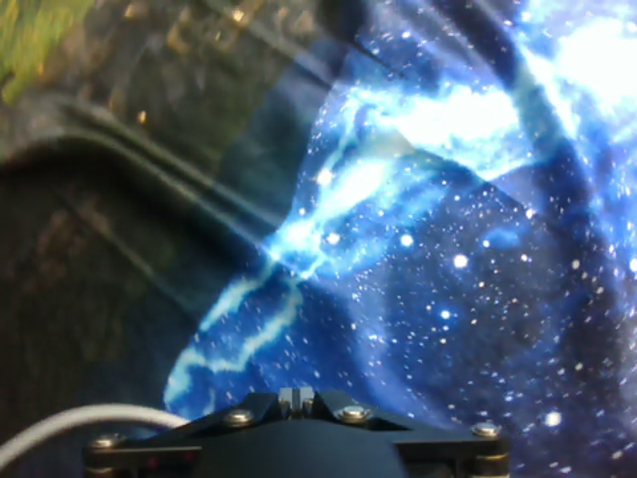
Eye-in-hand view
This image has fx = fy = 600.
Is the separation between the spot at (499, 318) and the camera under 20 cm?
no
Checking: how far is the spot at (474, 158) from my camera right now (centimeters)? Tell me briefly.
Roughly 42.4 cm from the viewpoint.
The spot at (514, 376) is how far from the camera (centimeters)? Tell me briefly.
Maybe 39.4 cm.
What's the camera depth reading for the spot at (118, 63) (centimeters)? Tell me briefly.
I'd estimate 46.1 cm.
